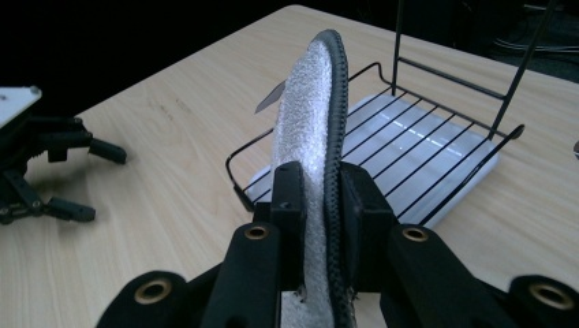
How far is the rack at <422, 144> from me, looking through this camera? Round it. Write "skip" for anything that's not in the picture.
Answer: 0.27 m
